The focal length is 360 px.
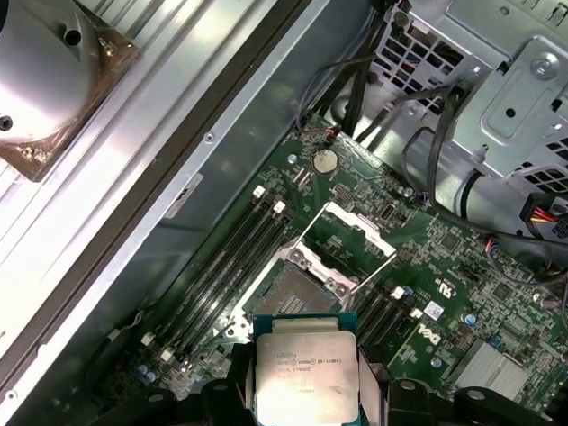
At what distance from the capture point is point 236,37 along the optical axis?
33.1cm

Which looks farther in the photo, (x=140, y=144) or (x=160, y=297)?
(x=140, y=144)

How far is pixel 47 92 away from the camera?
291mm

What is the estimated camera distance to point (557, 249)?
0.915 ft

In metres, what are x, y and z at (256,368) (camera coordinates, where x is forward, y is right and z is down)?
(0.144, -0.011, 0.063)

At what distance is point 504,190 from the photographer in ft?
1.010

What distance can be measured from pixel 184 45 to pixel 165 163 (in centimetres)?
23.0

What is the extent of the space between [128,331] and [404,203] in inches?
9.78

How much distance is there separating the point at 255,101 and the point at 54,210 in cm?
26.7

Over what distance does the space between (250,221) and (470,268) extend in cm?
18.6

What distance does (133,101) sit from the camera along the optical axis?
334 mm

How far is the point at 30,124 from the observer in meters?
0.306

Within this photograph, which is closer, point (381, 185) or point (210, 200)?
point (210, 200)

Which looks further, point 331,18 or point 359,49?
point 359,49

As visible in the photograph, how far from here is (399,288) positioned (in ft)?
0.896

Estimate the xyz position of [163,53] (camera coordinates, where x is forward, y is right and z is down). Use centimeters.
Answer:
(33.5, -11.3, -15.0)

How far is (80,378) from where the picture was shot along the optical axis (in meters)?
0.245

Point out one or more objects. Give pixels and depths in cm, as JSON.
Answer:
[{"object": "cpu cover", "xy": [356, 233], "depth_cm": 29.6}]
